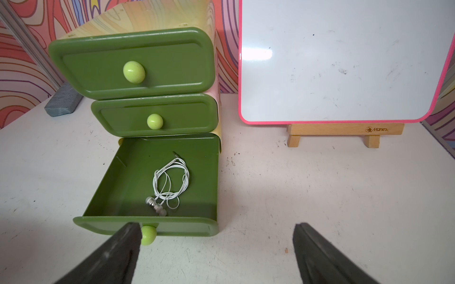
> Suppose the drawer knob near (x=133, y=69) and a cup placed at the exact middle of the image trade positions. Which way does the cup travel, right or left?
Left.
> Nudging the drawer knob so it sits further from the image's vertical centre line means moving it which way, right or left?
Left.
